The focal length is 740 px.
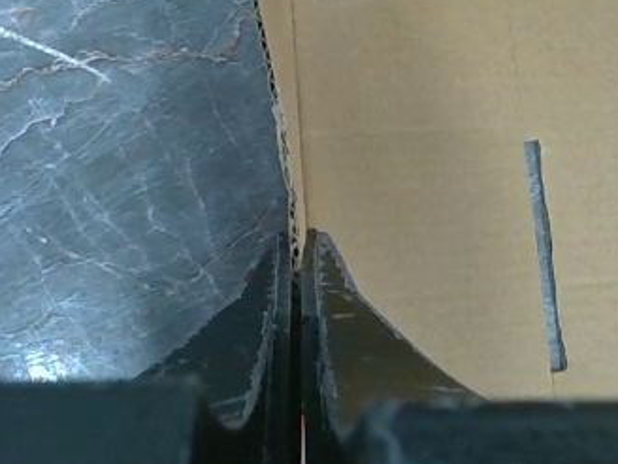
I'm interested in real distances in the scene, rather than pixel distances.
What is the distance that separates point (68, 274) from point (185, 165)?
0.038 meters

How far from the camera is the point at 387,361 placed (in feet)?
0.282

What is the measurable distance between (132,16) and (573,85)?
118 millimetres

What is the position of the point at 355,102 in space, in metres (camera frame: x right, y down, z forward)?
(0.012, -0.033, 0.188)

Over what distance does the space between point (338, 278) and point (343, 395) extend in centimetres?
4.4

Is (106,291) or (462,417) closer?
(462,417)

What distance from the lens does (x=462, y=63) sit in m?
0.192

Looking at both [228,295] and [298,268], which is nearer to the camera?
[298,268]

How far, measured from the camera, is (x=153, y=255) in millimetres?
180

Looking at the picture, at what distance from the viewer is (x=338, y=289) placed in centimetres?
11.2

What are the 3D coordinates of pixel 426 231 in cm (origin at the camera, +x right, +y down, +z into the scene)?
(3.0, 0.0, 18.7)

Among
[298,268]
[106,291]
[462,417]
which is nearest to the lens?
[462,417]

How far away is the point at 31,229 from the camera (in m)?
0.176

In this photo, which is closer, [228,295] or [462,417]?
[462,417]

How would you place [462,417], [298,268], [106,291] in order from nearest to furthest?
[462,417]
[298,268]
[106,291]

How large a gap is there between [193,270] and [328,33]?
0.069 metres

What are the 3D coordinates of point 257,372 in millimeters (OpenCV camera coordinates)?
(-6, 15, 82)

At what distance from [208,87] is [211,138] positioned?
0.043 ft

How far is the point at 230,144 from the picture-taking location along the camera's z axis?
185mm

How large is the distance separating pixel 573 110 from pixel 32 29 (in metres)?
0.142

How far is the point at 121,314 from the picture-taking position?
0.178 metres

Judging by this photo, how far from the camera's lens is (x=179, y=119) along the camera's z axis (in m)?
0.184

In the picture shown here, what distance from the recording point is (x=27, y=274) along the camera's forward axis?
0.175 meters
